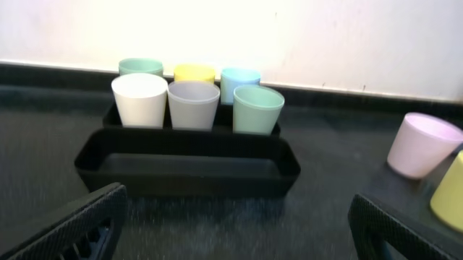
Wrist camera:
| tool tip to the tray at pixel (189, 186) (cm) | 17.9 |
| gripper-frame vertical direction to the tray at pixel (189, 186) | down |
